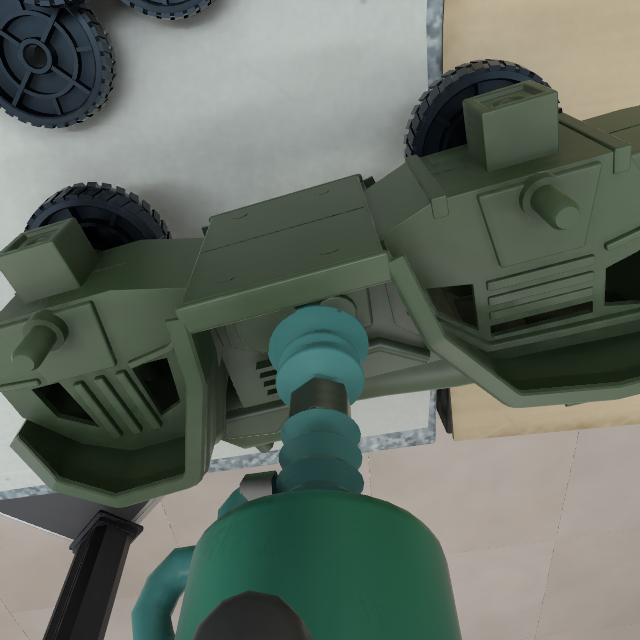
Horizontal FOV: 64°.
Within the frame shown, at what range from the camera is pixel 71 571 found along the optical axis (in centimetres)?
100.2

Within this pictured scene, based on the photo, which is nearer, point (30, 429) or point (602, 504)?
point (30, 429)

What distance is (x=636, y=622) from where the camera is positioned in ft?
6.298

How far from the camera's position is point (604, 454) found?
1442 mm

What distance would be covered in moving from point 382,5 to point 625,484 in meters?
1.725

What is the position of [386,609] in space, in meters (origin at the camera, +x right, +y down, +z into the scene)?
(0.008, 0.033, 0.059)

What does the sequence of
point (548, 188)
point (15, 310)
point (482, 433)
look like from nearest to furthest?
point (548, 188) < point (15, 310) < point (482, 433)

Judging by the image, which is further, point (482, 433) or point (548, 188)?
point (482, 433)

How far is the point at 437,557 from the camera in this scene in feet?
0.232

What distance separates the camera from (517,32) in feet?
0.558

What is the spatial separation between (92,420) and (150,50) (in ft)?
0.388

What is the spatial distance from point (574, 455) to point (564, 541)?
15.35 inches

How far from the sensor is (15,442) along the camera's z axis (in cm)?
13.1

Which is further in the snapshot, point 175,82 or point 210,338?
point 175,82

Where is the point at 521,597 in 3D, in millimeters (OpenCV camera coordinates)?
(706, 972, 1775)

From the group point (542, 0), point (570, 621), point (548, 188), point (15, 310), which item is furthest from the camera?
point (570, 621)

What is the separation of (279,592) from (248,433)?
0.087m

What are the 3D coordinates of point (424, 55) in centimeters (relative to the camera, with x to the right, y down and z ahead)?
(3.5, -9.0, 17.1)

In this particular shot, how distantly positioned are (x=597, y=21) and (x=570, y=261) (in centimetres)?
10.8

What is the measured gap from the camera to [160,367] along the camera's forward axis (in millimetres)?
164

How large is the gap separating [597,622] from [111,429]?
7.701 ft

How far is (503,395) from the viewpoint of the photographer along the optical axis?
0.383ft

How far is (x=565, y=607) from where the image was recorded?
6.000 feet
